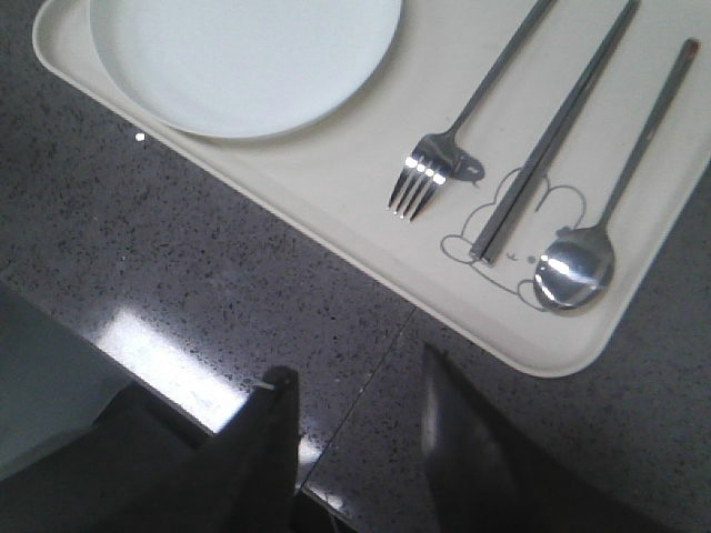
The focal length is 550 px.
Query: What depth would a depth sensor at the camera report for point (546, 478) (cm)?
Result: 7.1 centimetres
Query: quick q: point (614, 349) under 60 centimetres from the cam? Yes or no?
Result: yes
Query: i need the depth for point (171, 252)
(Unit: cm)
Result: 30.9 centimetres
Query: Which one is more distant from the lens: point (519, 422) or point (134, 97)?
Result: point (134, 97)
